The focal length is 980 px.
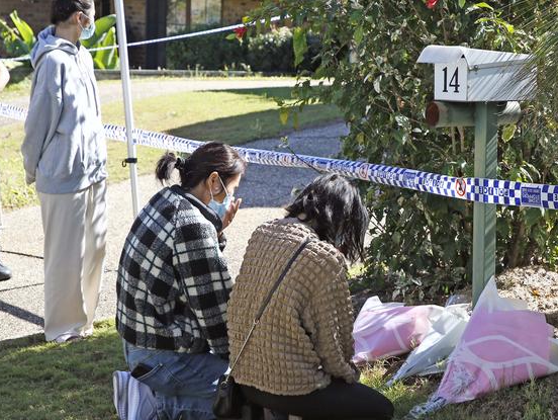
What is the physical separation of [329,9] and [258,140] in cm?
684

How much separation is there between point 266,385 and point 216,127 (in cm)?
932

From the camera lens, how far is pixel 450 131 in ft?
18.3

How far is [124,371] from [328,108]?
1076 cm

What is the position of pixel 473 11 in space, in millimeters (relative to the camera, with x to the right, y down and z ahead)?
(1063, -1082, 5342)

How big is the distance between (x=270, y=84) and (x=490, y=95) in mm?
13970

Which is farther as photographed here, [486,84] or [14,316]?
[14,316]

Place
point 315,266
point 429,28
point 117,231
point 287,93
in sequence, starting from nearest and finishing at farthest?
point 315,266 → point 429,28 → point 117,231 → point 287,93

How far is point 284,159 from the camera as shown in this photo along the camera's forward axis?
6.19 m

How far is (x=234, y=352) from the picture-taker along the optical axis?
162 inches

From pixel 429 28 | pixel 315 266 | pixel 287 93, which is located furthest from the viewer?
pixel 287 93

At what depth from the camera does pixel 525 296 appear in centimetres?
545

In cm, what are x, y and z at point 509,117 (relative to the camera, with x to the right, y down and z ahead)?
(112, -45, 474)

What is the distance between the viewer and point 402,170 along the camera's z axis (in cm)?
536

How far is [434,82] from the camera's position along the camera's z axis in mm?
4977

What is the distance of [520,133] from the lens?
541cm

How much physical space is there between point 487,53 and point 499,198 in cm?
70

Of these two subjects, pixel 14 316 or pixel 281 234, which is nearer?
pixel 281 234

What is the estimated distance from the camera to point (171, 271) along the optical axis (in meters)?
4.40

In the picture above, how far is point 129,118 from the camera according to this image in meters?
6.75

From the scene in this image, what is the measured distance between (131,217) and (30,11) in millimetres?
16426

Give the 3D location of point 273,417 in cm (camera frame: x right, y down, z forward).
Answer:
(-2, 86, 404)
